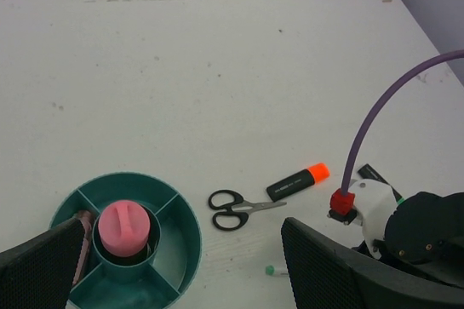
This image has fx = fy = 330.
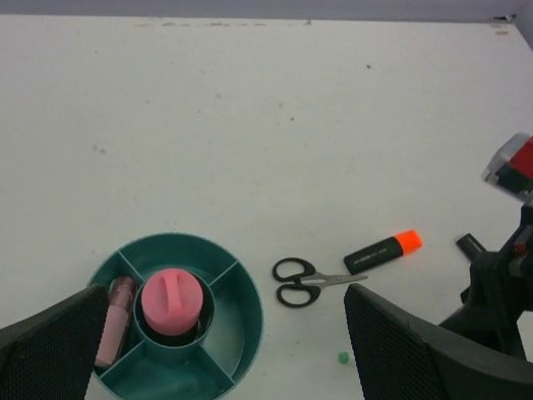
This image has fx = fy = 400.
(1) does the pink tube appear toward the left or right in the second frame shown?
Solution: Left
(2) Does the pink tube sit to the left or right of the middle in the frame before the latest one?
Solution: Left
